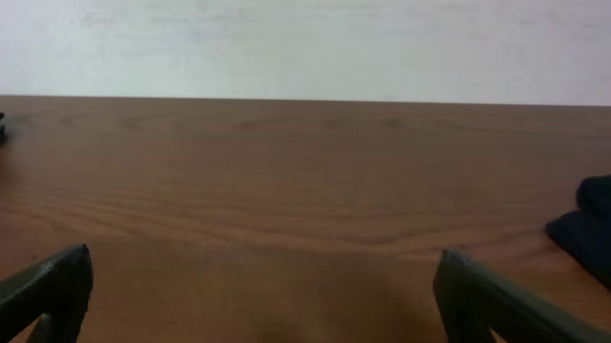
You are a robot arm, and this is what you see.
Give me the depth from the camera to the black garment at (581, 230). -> Looks like 30.3 cm.
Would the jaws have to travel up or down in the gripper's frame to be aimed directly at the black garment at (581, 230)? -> You'd move down.
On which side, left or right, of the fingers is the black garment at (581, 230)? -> Hmm, right.
